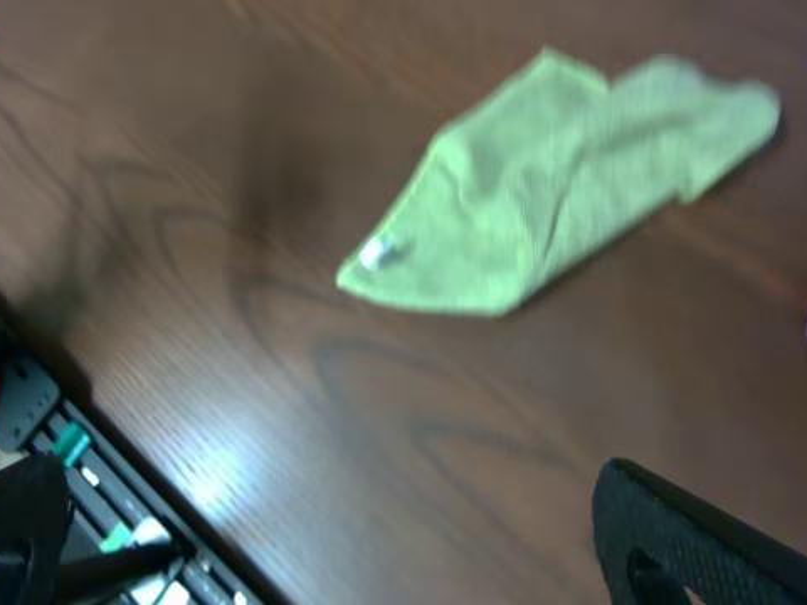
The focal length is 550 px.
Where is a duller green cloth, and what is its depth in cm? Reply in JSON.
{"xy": [574, 152], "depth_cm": 38.9}
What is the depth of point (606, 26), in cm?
46.6
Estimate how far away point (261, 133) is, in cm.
51.2
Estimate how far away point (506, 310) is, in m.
0.415
